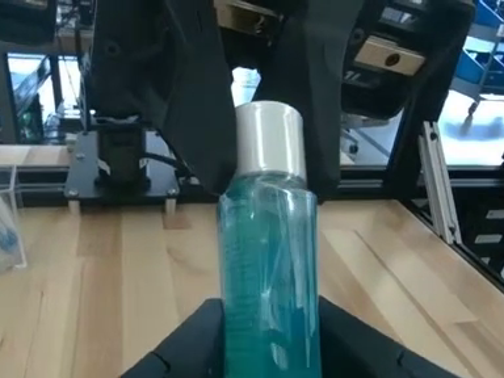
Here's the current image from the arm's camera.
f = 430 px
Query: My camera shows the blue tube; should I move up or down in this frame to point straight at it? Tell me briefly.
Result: Needs to go up.
